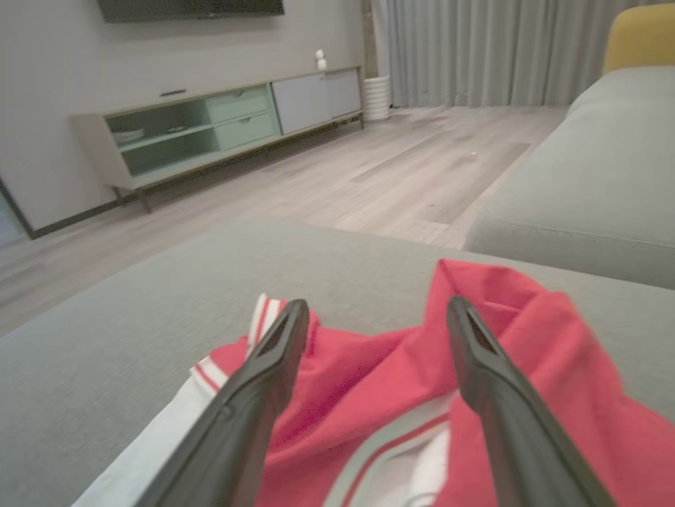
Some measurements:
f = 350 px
How much farther from the viewer is the point at 83,281 than the point at 377,413? Report lengths in m. Just the number.
=> 1.20
Need the closer of the point at 92,194 and the point at 20,113 to the camera.
=> point at 20,113
If you measured straight from the point at 20,113 to the point at 83,281 with a ruler, what would you get? Report lengths in m. Just the number.
=> 0.97
The point at 406,57 further away than the point at 114,479?
=> yes
How far does the camera sit from the point at 253,48? Report lengths in m. Just the number.
=> 2.59
